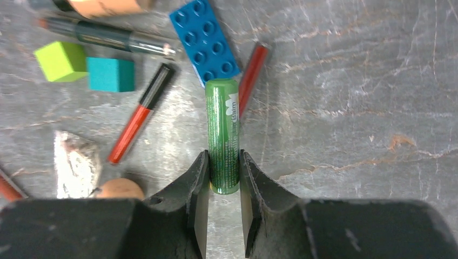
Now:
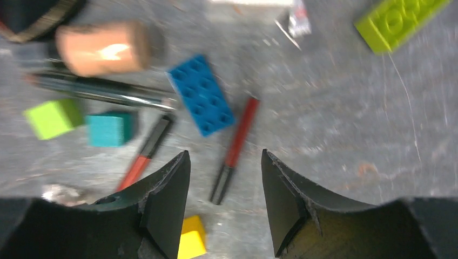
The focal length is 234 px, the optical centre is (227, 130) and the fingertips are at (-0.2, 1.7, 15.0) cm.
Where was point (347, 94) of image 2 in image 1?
[380, 46]
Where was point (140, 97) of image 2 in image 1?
[141, 43]
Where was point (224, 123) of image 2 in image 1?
[226, 73]
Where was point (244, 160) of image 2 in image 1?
[250, 120]
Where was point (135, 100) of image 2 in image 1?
[137, 45]
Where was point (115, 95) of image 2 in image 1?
[118, 39]
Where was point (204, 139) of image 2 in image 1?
[206, 92]
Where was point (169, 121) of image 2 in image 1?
[170, 71]
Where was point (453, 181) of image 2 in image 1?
out of view
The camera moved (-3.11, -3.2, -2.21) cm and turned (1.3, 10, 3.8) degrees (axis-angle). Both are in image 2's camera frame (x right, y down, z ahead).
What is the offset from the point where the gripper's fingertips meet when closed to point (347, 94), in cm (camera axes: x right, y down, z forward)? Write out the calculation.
Same point in image 1: (380, 46)
Lens distortion: small
Corrected for the turn = (380, 46) rotated by (-1.3, -10, -3.8) degrees = (321, 51)
Disparity in y = 51 − 94 = -43 px
Pixels from centre = 51 − 130 = -79 px
Depth = (focal length × move down − pixels from centre × move ahead) ÷ disparity = (234 × (-3.2) − (-79) × (-2.21)) ÷ (-43) = (-748.8 − 174.59) ÷ (-43) = -923.39 ÷ (-43) = 21.5 cm
Right of the camera = (x − centre x) × depth ÷ focal length = (347 − 227) × 21.5 ÷ 234 = 11.0 cm
Down from the camera = (y − centre y) × depth ÷ focal length = (94 − 130) × 21.5 ÷ 234 = -3.3 cm
From the fingertips = (right, down, depth) − fingertips = (11.0, -3.3, 21.5) − (-0.2, 1.7, 15.0) = (11.2, -5.0, 6.5) cm
Would closing now pinch that exact spot? no
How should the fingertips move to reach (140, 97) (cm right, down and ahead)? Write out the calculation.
Same point in image 1: (141, 43)
Lens distortion: small
Corrected for the turn = (141, 43) rotated by (-1.3, -10, -3.8) degrees = (86, 49)
Disparity in x = 86 − 140 = -54 px
Pixels from centre = 86 − 227 = -141 px
Depth = (focal length × move right − pixels from centre × move ahead) ÷ disparity = (234 × (-3.11) − (-141) × (-2.21)) ÷ (-54) = (-727.74 − 311.61) ÷ (-54) = -1039.35 ÷ (-54) = 19.2 cm
Right of the camera = (x − centre x) × depth ÷ focal length = (140 − 227) × 19.2 ÷ 234 = -7.1 cm
Down from the camera = (y − centre y) × depth ÷ focal length = (97 − 130) × 19.2 ÷ 234 = -2.7 cm
From the fingertips = (right, down, depth) − fingertips = (-7.1, -2.7, 19.2) − (-0.2, 1.7, 15.0) = (-6.9, -4.4, 4.2) cm
Would closing now pinch that exact spot? no
